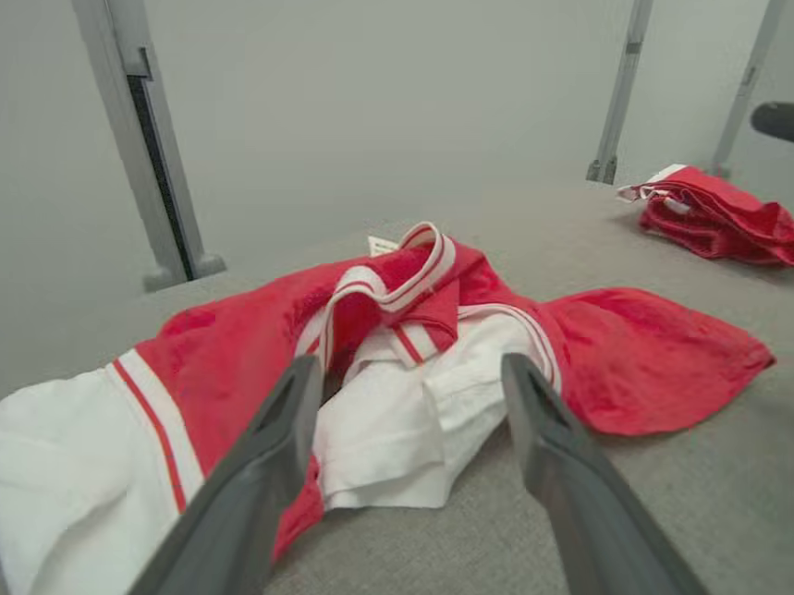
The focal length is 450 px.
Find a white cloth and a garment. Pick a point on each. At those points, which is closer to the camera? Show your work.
White cloth: at (408, 419), depth ≈ 19.0 cm
Garment: at (712, 216), depth ≈ 37.5 cm
Compare the depths: 19.0 < 37.5
Answer: white cloth
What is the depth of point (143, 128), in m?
0.559
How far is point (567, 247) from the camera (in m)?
0.420
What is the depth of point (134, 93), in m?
0.531
